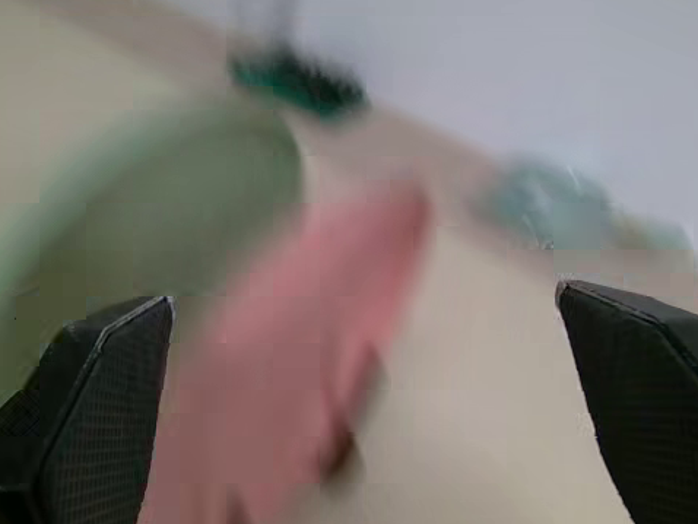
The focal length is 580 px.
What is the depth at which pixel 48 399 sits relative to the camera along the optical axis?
6.2cm

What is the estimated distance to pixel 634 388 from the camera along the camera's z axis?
0.081 m

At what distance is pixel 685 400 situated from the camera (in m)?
0.070

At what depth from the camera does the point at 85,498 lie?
2.49 inches

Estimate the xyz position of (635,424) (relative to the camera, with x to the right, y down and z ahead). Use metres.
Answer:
(0.039, 0.022, 0.081)

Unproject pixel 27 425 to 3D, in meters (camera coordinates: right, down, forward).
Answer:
(-0.034, 0.017, 0.059)

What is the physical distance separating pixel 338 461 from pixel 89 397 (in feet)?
0.872

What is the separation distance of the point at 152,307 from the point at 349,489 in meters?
0.243

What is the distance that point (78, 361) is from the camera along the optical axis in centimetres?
6.7

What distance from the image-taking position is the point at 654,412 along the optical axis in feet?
0.250

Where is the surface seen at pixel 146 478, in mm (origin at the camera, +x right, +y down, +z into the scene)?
(-31, 33, 85)

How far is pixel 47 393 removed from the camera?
0.204 feet

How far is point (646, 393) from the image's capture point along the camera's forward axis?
0.078 metres

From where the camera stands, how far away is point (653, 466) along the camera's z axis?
77mm
